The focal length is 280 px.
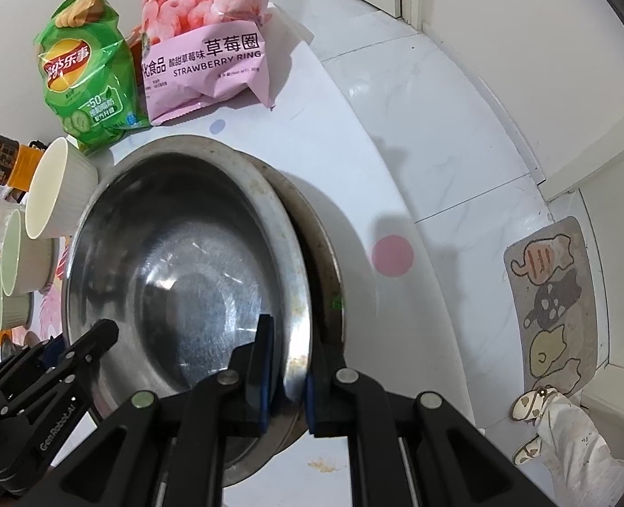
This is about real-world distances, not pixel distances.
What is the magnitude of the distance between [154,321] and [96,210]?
8.4 cm

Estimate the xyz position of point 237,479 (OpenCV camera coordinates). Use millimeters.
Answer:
(-29, 97, 86)

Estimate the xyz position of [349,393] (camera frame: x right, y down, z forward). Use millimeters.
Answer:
(11, 40, 71)

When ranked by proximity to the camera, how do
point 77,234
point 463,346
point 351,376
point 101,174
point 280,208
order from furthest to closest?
point 463,346, point 101,174, point 77,234, point 280,208, point 351,376

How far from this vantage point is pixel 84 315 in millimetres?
138

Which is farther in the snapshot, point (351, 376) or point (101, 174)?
point (101, 174)

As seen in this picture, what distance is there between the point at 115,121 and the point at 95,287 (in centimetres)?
15.9

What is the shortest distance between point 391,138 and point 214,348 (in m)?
0.935

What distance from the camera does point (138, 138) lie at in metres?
0.219

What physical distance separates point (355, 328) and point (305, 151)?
11.9cm

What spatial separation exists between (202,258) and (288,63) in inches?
6.83

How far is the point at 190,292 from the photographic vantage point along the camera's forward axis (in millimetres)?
157

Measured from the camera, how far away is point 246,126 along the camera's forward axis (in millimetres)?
194

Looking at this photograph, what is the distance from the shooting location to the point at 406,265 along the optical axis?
0.155 metres

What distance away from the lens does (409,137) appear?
0.874 metres

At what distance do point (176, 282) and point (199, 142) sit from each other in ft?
0.297

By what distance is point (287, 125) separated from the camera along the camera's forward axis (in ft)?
0.611

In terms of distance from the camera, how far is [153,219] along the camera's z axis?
0.501ft

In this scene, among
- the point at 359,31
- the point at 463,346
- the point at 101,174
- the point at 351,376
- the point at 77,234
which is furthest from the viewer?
the point at 359,31

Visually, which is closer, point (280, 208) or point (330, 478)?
point (280, 208)

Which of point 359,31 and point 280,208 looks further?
point 359,31

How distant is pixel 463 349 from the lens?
2.487 feet

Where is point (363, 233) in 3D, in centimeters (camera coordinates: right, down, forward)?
(3.1, -1.2, 16.3)
